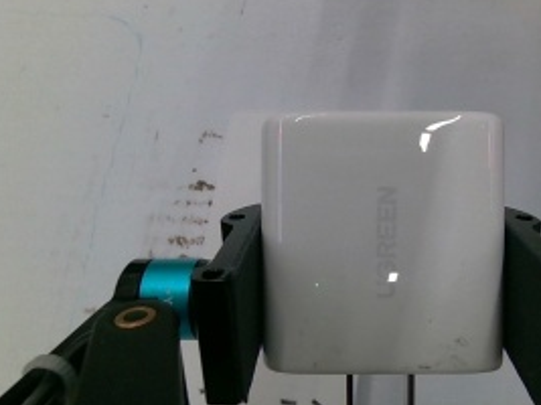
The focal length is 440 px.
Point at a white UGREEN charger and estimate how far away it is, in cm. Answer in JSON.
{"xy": [381, 181], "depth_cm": 7.9}
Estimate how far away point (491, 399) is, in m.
0.225
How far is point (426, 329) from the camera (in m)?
0.085
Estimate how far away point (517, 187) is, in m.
0.251
